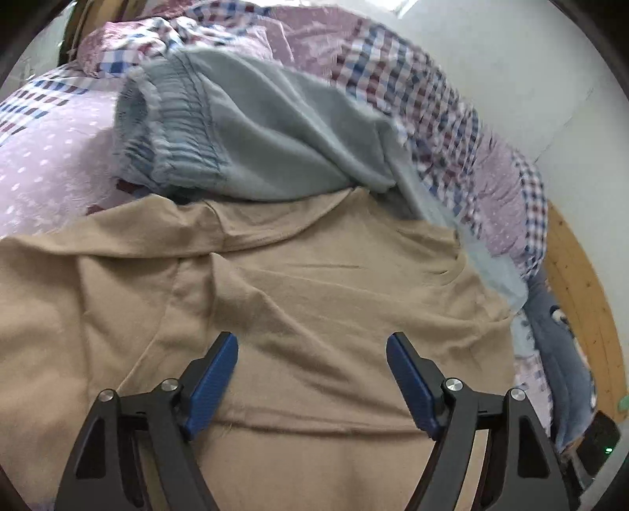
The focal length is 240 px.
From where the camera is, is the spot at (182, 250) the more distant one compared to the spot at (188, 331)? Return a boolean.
True

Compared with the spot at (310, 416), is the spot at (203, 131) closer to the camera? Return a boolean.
False

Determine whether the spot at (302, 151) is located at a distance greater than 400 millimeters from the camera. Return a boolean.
False

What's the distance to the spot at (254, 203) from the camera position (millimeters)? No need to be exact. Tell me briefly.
I'd say 219 millimeters.

